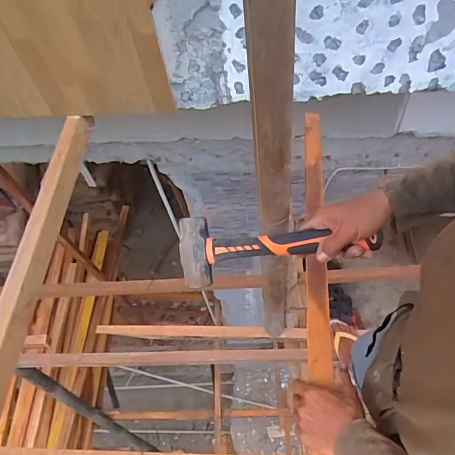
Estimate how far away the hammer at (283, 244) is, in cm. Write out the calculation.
Edges: (178, 233), (379, 248)
Physical size parallel to the image plane ≈ 29.1 cm
Size in the image = √((379 − 178)² + (248 − 233)²) = 202 px
Focal length ≈ 390 px
Distance = focal length × physical size / size in the image = 390 × 29.1 / 202 = 56.2 cm
